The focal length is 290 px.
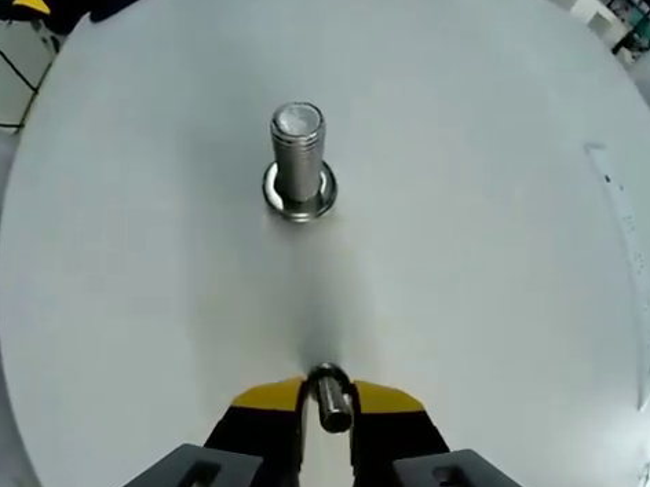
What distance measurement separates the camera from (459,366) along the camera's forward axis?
0.138 metres

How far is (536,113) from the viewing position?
7.79 inches

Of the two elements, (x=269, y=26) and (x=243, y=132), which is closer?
(x=243, y=132)

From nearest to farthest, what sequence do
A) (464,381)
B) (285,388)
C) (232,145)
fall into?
(285,388) < (464,381) < (232,145)

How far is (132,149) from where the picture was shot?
0.162 meters

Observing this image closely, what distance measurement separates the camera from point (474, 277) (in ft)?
0.497

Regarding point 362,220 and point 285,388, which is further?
point 362,220

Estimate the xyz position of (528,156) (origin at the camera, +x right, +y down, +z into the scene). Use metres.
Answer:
(0.158, -0.070, 0.181)

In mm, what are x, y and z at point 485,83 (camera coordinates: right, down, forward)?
(140, -142, 200)

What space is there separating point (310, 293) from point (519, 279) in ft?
0.426

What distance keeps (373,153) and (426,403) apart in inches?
5.72

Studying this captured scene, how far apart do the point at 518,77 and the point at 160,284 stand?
0.349 m

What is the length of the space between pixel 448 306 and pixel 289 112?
0.405 ft

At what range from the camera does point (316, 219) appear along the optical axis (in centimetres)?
15.5

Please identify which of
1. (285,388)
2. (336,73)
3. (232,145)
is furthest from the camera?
(336,73)

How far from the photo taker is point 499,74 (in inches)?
8.15

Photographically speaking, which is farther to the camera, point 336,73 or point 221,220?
point 336,73

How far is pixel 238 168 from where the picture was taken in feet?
0.527

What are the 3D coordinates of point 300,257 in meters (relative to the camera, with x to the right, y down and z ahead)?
(-0.012, 0.007, 0.149)

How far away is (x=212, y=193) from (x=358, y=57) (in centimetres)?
15.3

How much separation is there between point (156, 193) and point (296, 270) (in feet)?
0.322

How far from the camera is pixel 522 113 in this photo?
0.638 ft

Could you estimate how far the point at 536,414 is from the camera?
13.0cm
